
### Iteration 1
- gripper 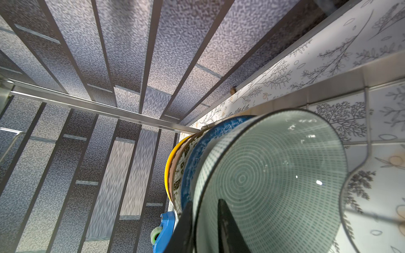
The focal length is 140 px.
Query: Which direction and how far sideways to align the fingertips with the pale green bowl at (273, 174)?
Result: 2 inches to the right

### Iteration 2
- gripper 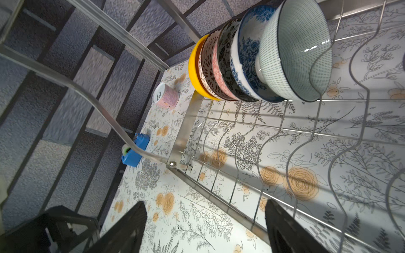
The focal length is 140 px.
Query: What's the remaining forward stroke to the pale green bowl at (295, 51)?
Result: 6 inches

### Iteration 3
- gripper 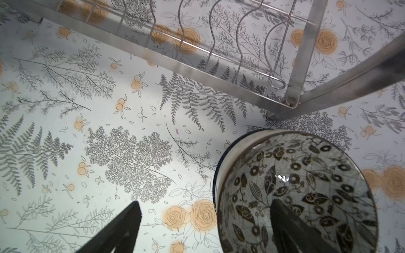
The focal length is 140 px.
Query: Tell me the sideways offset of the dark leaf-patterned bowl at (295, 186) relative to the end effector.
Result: 4 inches to the right

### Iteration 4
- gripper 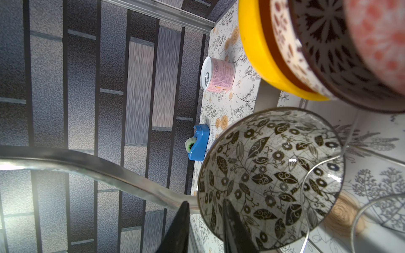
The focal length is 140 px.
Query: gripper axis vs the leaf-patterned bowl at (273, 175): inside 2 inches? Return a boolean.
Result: false
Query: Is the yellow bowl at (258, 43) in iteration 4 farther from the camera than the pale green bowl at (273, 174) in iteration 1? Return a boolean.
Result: false
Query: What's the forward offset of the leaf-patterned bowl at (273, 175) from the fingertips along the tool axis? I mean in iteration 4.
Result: 2 inches
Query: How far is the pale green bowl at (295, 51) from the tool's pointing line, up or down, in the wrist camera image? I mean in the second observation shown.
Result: 4 inches up
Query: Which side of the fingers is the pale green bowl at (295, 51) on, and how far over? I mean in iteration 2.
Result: 5 inches to the right
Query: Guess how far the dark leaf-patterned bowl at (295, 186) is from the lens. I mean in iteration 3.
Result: 6 inches
